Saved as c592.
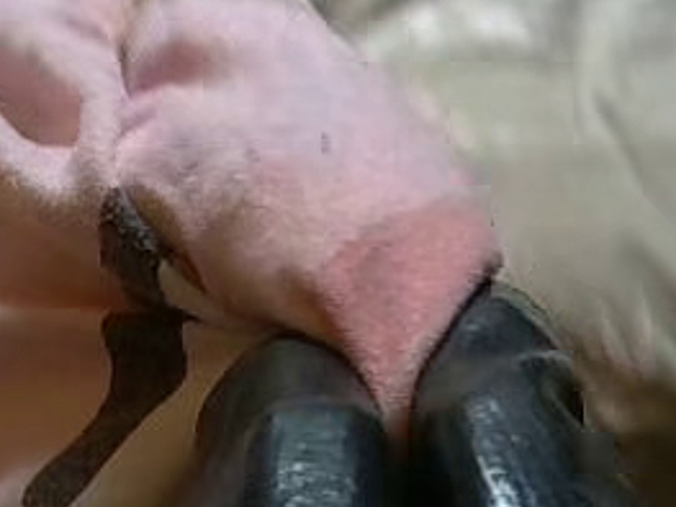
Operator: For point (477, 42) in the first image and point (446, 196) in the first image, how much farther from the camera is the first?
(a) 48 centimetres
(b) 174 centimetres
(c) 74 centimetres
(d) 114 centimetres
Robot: a
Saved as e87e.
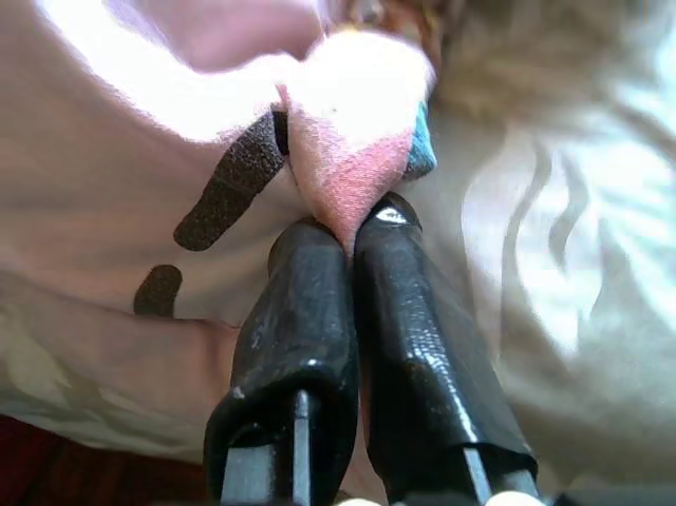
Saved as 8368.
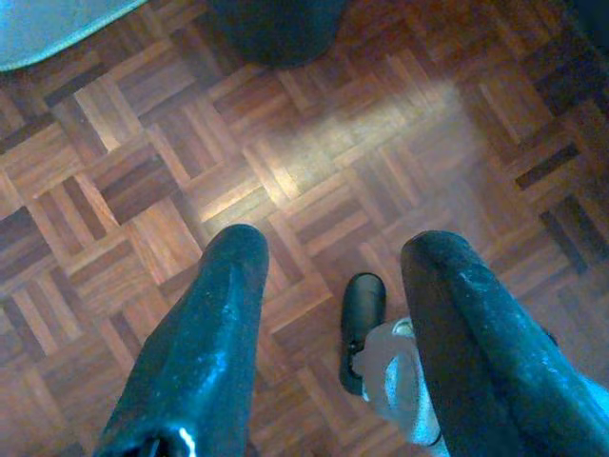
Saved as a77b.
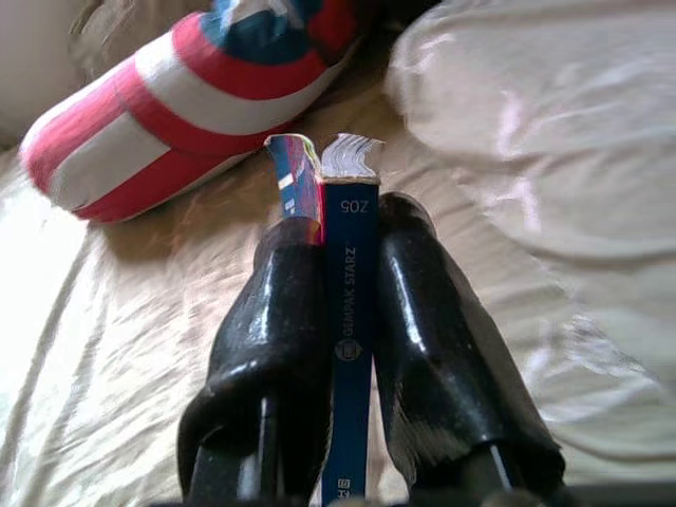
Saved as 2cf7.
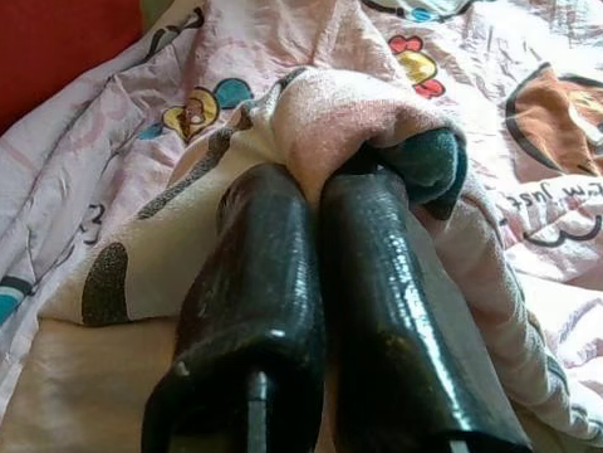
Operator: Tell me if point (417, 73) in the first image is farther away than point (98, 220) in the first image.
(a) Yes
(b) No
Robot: a
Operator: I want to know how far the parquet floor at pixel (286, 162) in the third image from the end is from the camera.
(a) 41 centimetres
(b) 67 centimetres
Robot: b
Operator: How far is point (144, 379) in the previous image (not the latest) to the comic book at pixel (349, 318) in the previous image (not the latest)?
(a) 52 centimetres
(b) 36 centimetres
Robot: a
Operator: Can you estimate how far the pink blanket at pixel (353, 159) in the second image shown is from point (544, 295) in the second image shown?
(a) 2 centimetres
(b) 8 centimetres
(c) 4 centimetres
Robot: b
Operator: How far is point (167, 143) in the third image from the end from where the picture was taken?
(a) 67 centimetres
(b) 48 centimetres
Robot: a
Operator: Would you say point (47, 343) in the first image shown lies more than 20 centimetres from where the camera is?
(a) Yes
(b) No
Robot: b
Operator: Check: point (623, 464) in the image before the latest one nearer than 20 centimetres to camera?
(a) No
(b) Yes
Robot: a
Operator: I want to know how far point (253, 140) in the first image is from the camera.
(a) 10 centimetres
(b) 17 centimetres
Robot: a
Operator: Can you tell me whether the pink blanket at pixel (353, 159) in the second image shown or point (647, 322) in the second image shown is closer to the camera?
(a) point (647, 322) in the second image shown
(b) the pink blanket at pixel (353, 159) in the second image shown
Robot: b
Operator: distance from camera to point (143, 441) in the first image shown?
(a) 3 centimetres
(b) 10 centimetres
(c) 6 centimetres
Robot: b
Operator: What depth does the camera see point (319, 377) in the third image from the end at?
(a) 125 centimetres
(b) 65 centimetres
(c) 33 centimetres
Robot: b
